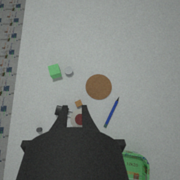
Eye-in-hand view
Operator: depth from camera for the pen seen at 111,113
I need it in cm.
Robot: 46.7 cm
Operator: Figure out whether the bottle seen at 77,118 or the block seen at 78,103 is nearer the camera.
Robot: the bottle
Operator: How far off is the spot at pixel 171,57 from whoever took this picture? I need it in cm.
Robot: 54.6 cm
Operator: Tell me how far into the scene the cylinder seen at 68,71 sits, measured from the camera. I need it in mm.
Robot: 485 mm
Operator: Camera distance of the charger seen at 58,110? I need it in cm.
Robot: 44.3 cm
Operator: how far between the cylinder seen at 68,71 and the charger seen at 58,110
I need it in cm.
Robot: 15.4 cm
